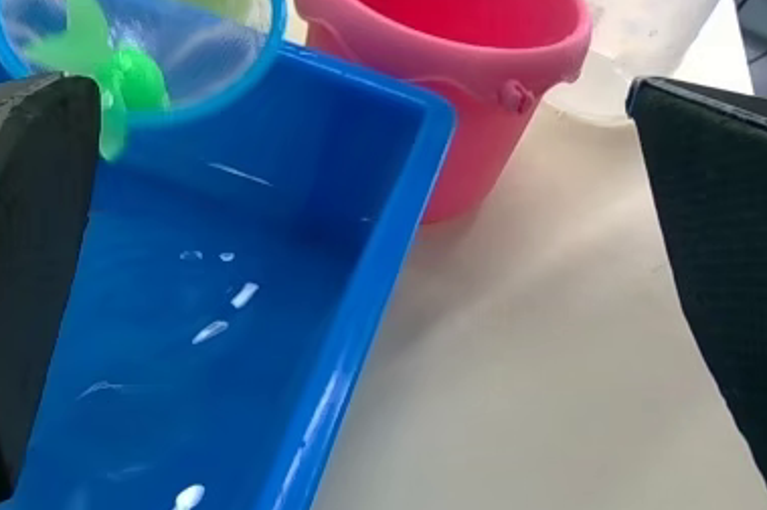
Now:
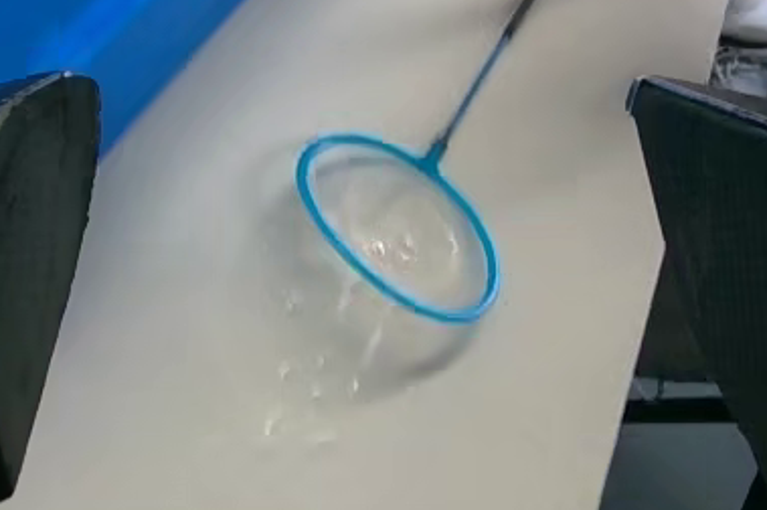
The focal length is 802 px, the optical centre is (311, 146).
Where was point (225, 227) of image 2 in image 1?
out of view
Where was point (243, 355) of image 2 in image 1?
out of view
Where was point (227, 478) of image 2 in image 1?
out of view
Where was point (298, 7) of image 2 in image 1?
hidden
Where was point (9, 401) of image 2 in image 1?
on the gripper
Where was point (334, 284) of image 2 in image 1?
out of view
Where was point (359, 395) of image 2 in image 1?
out of view
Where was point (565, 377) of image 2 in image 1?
out of view
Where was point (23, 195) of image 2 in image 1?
on the gripper
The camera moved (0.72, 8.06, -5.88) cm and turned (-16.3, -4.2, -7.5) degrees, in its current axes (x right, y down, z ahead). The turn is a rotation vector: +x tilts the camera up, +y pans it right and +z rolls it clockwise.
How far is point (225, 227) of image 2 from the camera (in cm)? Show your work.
Same point in image 1: out of view, so can't triangulate
Depth ~ 24.7 cm
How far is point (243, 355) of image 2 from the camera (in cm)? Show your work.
Same point in image 1: out of view, so can't triangulate
Depth ~ 22.8 cm
